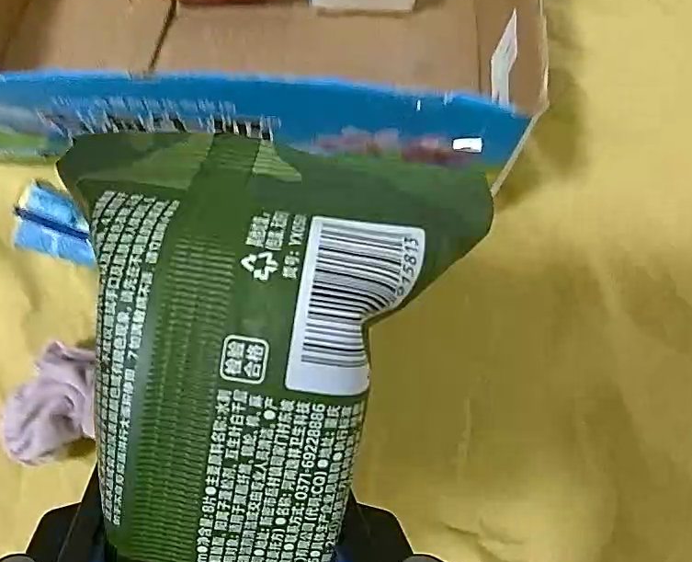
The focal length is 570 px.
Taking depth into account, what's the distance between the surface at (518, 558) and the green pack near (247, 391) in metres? 0.228
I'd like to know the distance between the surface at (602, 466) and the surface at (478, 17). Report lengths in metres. 0.252
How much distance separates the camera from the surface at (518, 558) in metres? 0.243
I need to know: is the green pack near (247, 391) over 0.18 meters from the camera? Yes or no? No
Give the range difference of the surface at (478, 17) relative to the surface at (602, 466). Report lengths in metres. 0.056
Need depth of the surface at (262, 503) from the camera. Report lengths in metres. 0.077
